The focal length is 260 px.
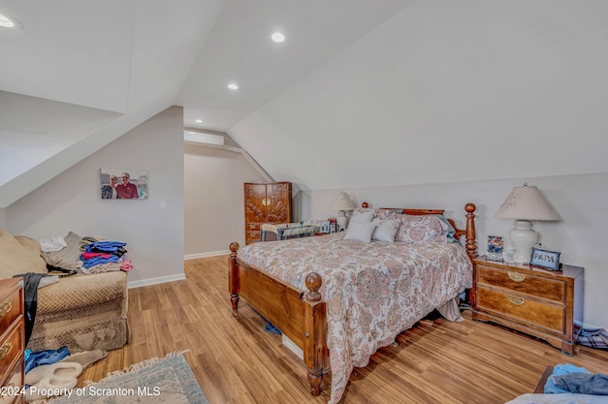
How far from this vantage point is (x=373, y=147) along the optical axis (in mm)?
3466

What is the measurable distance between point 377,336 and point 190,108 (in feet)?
13.2

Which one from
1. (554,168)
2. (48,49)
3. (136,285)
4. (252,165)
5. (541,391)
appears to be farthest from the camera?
(252,165)

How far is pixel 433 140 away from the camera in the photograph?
114 inches

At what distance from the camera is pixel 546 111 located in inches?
82.6

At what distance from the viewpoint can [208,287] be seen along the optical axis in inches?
143

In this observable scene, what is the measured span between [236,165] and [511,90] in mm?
4867

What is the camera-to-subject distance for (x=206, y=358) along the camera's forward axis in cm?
202

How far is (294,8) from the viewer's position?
1.88 meters

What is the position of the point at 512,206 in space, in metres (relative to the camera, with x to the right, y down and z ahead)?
(1.92, 0.05, 2.38)

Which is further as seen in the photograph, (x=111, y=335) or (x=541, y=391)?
(x=111, y=335)

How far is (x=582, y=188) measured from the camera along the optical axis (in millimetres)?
2296

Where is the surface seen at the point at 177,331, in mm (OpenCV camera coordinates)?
(-1206, 1241, 2431)

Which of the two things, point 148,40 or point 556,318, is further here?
point 556,318

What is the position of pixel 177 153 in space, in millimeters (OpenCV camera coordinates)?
(-1955, -749, 3957)

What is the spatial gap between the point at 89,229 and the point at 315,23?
145 inches

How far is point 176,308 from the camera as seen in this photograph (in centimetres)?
294

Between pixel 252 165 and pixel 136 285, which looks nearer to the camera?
pixel 136 285

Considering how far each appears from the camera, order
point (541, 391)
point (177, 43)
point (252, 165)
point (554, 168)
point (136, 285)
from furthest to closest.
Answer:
point (252, 165) > point (136, 285) > point (554, 168) > point (177, 43) > point (541, 391)

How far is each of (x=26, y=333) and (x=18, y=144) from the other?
1.64 meters

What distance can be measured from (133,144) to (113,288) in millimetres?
2296

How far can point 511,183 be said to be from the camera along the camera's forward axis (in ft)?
8.90

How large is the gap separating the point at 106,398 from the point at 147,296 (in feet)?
6.11
